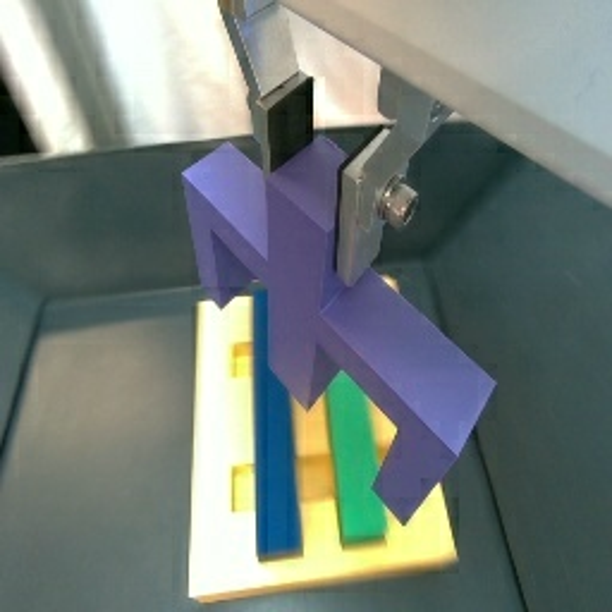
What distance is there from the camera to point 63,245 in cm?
45.8

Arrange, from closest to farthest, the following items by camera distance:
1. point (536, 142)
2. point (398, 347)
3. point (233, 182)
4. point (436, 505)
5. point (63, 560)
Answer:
point (536, 142) → point (398, 347) → point (233, 182) → point (436, 505) → point (63, 560)

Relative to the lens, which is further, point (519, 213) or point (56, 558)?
point (519, 213)

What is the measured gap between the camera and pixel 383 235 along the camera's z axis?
19.66 inches

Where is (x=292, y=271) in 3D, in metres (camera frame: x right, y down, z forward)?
(-0.003, -0.010, 0.153)

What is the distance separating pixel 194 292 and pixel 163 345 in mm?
69

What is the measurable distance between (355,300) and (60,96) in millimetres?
474

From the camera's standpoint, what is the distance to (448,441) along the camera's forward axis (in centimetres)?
13.1

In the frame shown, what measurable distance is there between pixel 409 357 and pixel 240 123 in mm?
474

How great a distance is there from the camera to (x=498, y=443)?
1.278 feet

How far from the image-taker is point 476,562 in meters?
0.363

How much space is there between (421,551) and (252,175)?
276mm

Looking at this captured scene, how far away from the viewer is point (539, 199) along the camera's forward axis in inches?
16.36

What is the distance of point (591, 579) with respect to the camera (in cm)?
30.9

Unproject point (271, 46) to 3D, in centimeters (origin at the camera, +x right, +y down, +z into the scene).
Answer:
(-1.0, -6.6, 12.7)

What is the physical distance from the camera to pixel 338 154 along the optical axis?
0.149 metres

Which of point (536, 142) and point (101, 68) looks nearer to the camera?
point (536, 142)

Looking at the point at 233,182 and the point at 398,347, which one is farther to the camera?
the point at 233,182

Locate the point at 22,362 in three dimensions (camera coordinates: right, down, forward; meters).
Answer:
(-0.344, 0.053, 0.459)

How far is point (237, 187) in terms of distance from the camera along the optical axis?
0.620 feet

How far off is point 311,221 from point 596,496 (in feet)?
1.134

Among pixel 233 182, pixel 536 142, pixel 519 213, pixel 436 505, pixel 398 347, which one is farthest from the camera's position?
pixel 519 213

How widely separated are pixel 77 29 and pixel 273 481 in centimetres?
44.7
